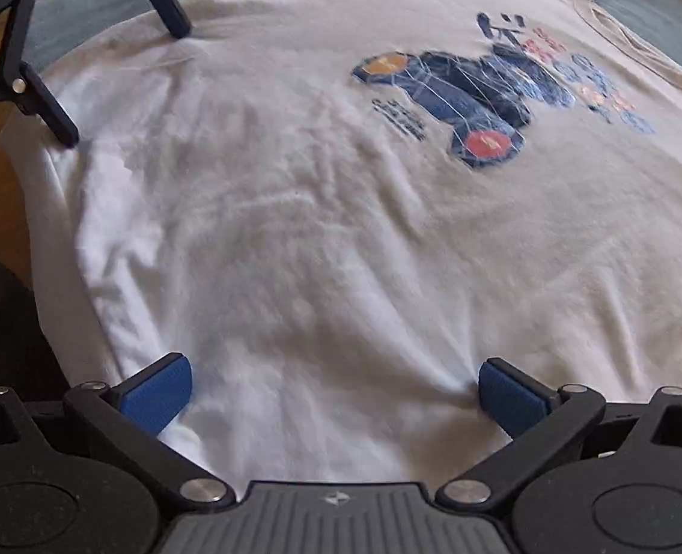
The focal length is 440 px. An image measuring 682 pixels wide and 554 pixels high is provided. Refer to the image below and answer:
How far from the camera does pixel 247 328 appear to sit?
15.6cm

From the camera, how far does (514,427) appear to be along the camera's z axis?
110mm

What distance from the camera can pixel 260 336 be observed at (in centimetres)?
15.5

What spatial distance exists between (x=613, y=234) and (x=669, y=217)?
0.05 m

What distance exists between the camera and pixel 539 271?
0.17 meters

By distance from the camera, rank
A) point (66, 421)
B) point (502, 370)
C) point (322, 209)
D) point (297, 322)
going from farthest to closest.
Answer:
1. point (322, 209)
2. point (297, 322)
3. point (502, 370)
4. point (66, 421)

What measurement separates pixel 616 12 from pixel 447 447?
443mm

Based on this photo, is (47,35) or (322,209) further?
(47,35)

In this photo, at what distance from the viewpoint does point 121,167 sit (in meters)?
0.19

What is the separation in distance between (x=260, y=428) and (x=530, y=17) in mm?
340

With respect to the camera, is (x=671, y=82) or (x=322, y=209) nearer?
(x=322, y=209)

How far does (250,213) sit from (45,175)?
0.384 ft

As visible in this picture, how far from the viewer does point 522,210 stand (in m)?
0.18

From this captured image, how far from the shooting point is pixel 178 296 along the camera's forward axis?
0.16 metres

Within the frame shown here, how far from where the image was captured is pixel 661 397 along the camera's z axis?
0.07 m

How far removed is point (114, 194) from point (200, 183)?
4.1cm

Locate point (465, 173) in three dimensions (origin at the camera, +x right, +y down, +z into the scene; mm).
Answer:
(56, -46, 192)

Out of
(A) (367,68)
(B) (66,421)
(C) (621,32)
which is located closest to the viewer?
(B) (66,421)

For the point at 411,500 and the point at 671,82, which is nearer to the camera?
the point at 411,500

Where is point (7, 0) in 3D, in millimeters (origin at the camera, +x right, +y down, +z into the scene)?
(-169, -137, 145)

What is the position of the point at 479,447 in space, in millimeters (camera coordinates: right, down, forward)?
(46, 58, 138)

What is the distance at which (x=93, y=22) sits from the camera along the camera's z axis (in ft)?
0.90

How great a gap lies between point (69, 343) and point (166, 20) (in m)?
0.21
